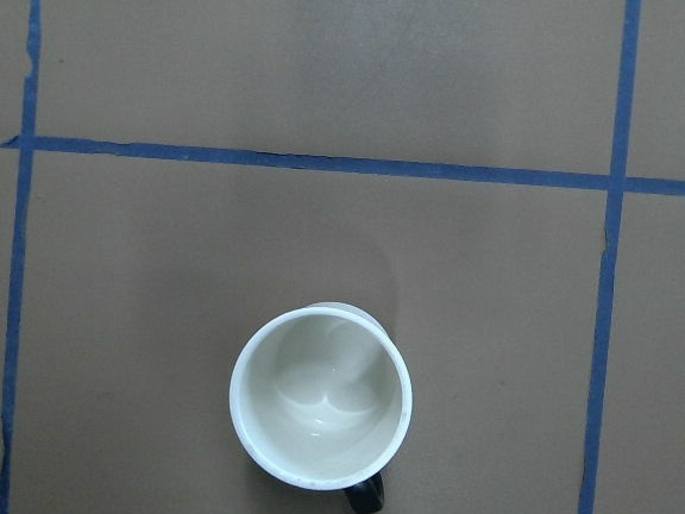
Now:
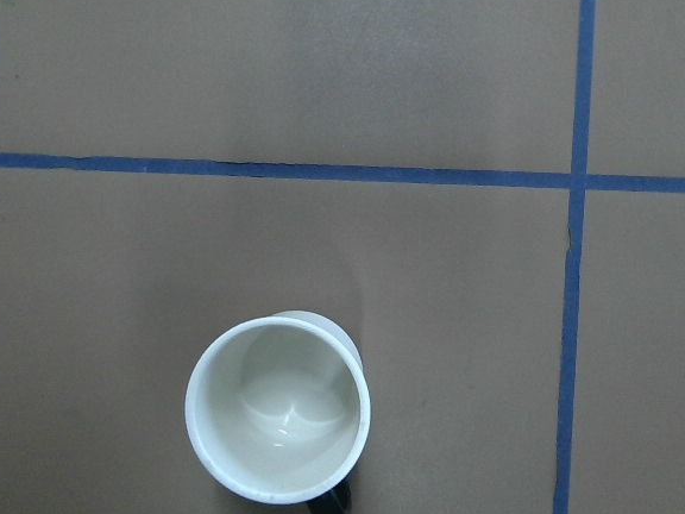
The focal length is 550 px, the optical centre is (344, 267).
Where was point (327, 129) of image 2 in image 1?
[368, 123]
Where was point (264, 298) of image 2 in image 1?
[300, 288]
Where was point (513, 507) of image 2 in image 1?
[539, 502]
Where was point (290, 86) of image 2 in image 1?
[333, 79]
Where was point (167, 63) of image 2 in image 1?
[211, 52]
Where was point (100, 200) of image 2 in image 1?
[141, 186]
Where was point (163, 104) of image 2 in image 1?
[206, 92]
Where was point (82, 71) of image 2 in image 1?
[126, 58]
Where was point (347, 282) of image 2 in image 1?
[383, 275]
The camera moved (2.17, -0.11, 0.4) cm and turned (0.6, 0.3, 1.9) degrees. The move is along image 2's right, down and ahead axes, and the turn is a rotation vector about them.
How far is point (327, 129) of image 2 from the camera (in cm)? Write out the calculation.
In image 1: (368, 123)
Lens distortion: small
Corrected for the turn = (368, 123) rotated by (-0.6, -0.3, -1.9) degrees = (360, 128)
Shift in x = 360 - 327 = 33 px
Pixels from centre = 360 - 344 = 16 px
Depth = (focal length × move right - pixels from centre × move ahead) / shift = (550 × 2.17 - 16 × 0.4) / 33 = (1193.5 - 6.4) / 33 = 1187.1 / 33 = 36.0 cm
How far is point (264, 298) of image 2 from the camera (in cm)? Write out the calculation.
In image 1: (300, 288)
Lens distortion: small
Corrected for the turn = (300, 288) rotated by (-0.6, -0.3, -1.9) degrees = (298, 295)
Shift in x = 298 - 264 = 34 px
Pixels from centre = 298 - 344 = -46 px
Depth = (focal length × move right - pixels from centre × move ahead) / shift = (550 × 2.17 - (-46) × 0.4) / 34 = (1193.5 - (-18.4)) / 34 = 1211.9 / 34 = 35.6 cm
